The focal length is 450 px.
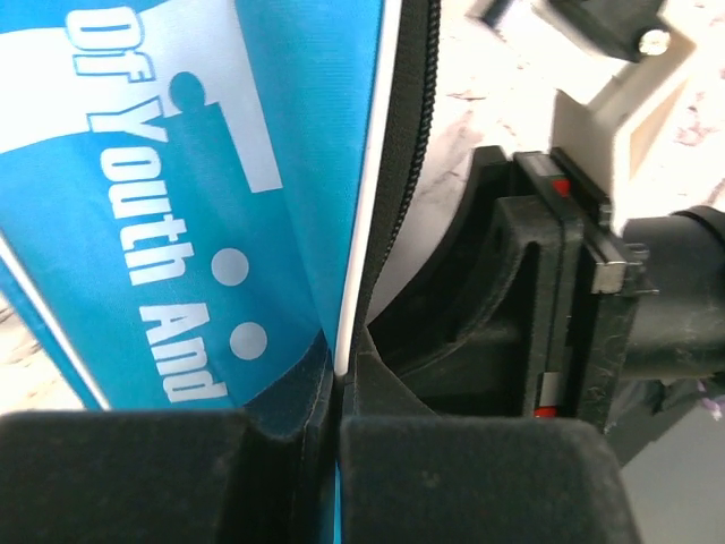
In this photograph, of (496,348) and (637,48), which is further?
(496,348)

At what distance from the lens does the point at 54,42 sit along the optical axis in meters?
0.12

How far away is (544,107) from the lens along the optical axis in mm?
252

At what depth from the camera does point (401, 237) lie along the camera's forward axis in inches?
9.11

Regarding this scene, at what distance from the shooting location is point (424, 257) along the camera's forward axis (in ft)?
0.79

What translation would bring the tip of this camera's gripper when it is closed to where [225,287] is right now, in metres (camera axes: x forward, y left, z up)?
(-0.005, 0.039, 0.016)

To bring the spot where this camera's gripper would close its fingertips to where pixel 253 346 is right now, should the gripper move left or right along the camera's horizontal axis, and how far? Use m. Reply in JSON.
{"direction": "left", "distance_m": 0.031}

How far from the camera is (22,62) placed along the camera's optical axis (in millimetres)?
124

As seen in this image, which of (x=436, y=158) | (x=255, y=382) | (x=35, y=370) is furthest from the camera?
(x=436, y=158)

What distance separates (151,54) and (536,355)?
5.56 inches

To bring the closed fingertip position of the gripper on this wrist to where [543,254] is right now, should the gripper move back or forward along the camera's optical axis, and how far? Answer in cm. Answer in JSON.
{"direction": "back", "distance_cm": 3.8}

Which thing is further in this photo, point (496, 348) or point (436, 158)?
point (436, 158)

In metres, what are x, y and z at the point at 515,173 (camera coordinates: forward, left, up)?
(0.147, -0.050, 0.034)

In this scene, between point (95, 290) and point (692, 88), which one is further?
point (95, 290)

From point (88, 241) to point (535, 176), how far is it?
0.14 m

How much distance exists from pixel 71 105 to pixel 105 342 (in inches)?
2.91

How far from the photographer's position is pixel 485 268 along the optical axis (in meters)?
0.13

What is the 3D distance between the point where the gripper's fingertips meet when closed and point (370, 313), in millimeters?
86

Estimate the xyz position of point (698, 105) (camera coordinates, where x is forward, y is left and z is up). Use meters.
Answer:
(0.314, -0.239, 0.123)

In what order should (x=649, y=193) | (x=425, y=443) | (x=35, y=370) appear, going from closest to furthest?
(x=425, y=443) → (x=35, y=370) → (x=649, y=193)

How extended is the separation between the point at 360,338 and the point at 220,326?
5.1 centimetres

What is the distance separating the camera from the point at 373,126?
9.9 centimetres

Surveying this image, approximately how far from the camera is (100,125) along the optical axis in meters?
0.13

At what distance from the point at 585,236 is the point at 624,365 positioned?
52 millimetres

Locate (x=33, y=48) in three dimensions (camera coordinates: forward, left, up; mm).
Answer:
(123, 93, 64)

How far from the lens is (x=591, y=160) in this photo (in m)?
0.12

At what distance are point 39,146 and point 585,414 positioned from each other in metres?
0.18
